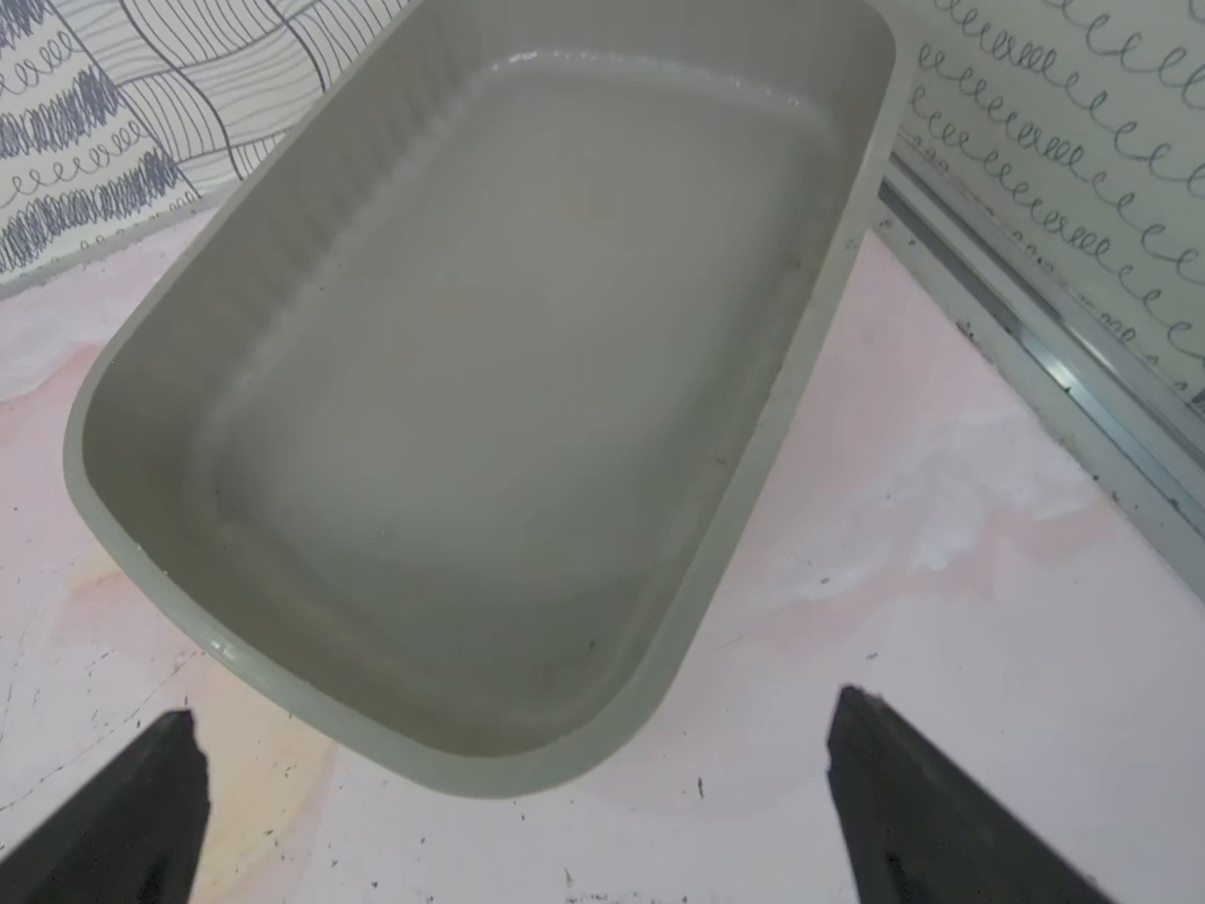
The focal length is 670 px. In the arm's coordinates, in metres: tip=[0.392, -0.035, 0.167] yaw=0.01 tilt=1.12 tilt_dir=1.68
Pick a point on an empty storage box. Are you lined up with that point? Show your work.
Empty storage box: pixel (500, 396)
Going straight down, the gripper lands at: (613, 828)
Gap right in the picture ≈ -0.037 m
Gap up in the picture ≈ 0.152 m
Picture right, in the arm's axes = (cos(yaw), sin(yaw)) = (cos(0.01), sin(0.01)) = (1.000, 0.010)
Picture up, in the arm's axes = (-sin(yaw), cos(yaw)) = (-0.010, 1.000)
Move = gap right × picture right + gap up × picture up = -0.037 × (1.000, 0.010) + 0.152 × (-0.010, 1.000) = (-0.039, 0.152) m
New position = tip + move = (0.392, -0.035) + (-0.039, 0.152) = (0.353, 0.117) m
Length of the move = √((-0.039)² + 0.152²) = 0.157 m
Lined up (within 0.02 m)? 0.157 ≥ 0.02, so no
